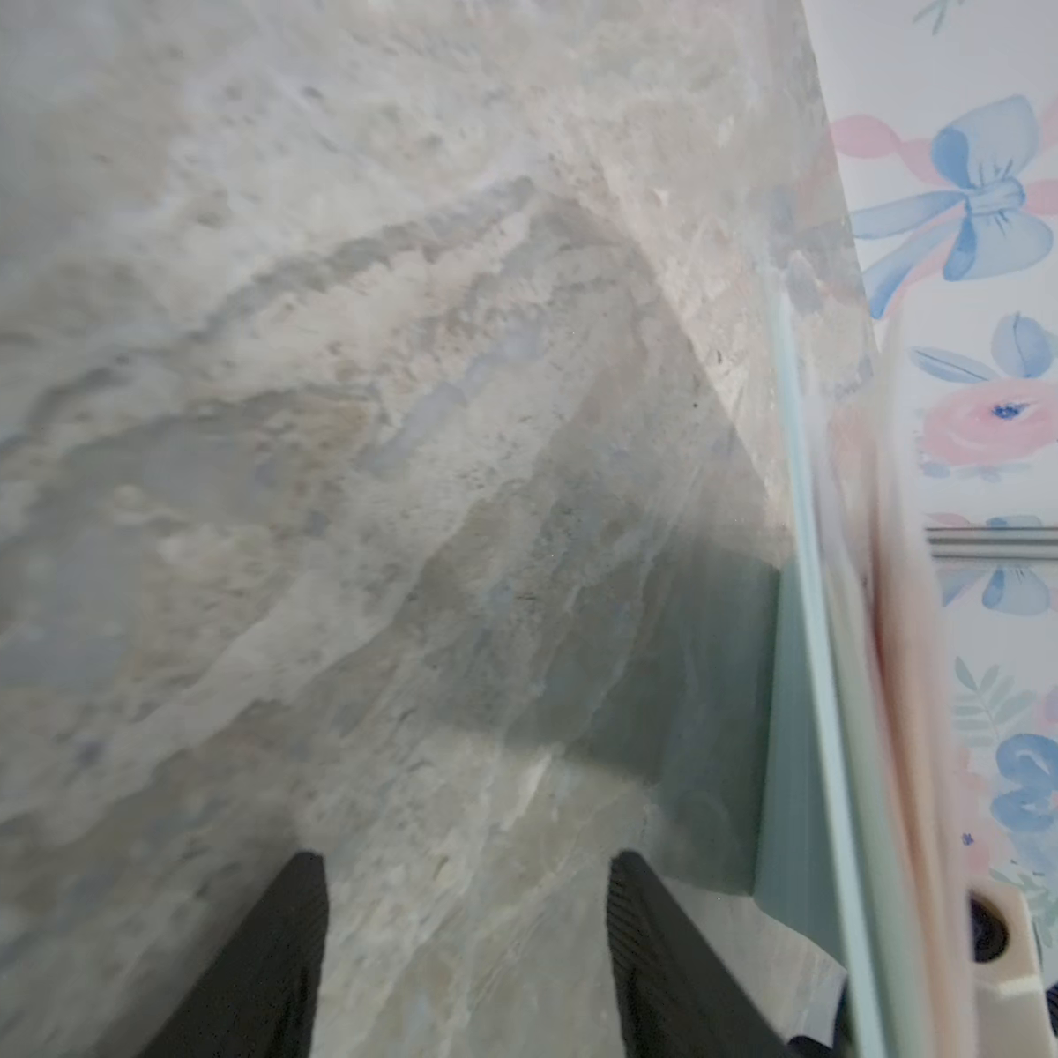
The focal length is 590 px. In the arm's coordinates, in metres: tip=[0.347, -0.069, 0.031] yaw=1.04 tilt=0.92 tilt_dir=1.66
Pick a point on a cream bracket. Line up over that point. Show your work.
Cream bracket: pixel (1009, 933)
Going straight down, the gripper lands at: (390, 833)
Offset right in the image ≈ 0.198 m
Offset up in the image ≈ -0.071 m
Image right, in the arm's axes = (cos(yaw), sin(yaw)) = (cos(1.04), sin(1.04)) = (0.506, 0.862)
Image up, in the arm's axes = (-sin(yaw), cos(yaw)) = (-0.862, 0.506)
Move = offset right * image right + offset up * image up = 0.198 * (0.506, 0.862) + (-0.071) * (-0.862, 0.506) = (0.161, 0.135) m
Goal = tip + move = (0.347, -0.069) + (0.161, 0.135) = (0.508, 0.066) m
Distance to move = sqrt(0.161^2 + 0.135^2) = 0.210 m
Lined up already (within 0.02 m)? 0.210 >= 0.02, so no
